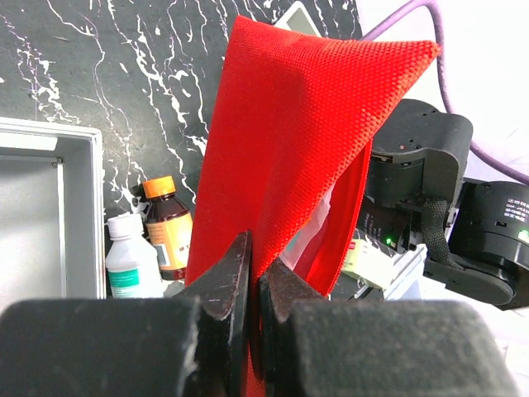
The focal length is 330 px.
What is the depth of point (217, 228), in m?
0.152
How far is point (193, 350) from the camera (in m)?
0.036
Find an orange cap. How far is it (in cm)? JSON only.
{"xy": [160, 186], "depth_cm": 30.5}
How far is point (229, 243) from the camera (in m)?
0.143
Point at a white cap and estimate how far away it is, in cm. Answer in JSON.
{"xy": [126, 225], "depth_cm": 28.6}
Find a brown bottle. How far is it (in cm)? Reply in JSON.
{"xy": [169, 222], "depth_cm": 30.3}
